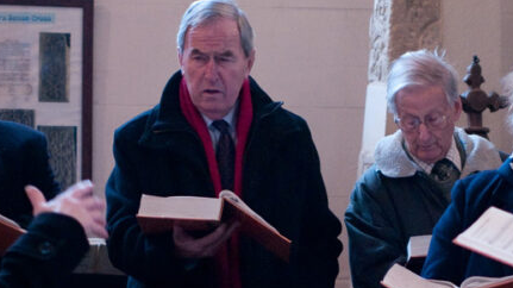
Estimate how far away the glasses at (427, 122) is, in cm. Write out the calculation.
Opposite edges: (396, 122), (448, 118)
Actual span ≈ 13.1 cm
Apparent span = √((448 - 396)² + (122 - 118)²) = 52 px
Focal length ≈ 1570 px
Depth = focal length · actual span / apparent span = 1570 · 13.1 / 52 = 395.5 cm
